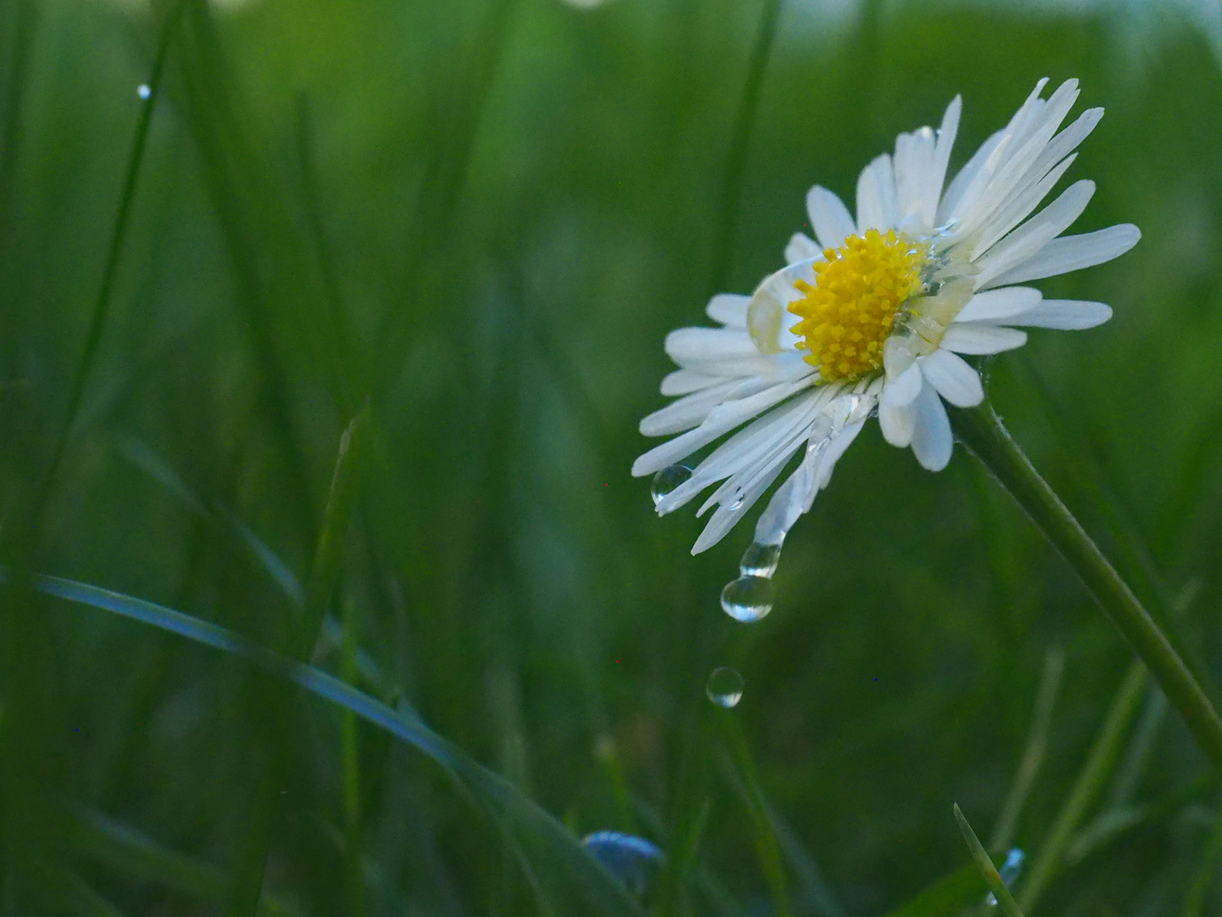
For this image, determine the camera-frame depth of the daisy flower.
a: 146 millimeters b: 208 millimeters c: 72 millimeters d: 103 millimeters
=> c
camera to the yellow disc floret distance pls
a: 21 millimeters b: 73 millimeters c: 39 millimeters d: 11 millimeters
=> b
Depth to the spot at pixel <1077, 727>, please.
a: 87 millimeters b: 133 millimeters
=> a
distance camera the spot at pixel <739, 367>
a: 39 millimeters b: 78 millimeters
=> b
